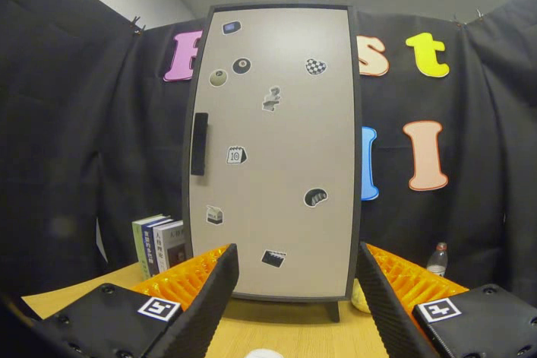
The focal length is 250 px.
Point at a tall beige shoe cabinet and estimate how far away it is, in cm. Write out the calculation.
Location: (276, 155)
Edge pixels: (185, 153), (360, 153)
Size in the image = 360 − 185 = 175 px
Real size ≈ 36.8 cm
Depth = focal length × real size / size in the image = 250 × 36.8 / 175 = 52.6 cm
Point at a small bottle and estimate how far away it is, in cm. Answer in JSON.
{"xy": [437, 259], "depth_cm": 59.4}
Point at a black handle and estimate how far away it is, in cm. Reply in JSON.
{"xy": [199, 143], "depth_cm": 49.0}
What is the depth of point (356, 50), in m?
0.517
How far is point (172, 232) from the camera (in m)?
0.600
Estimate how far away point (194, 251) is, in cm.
49.1
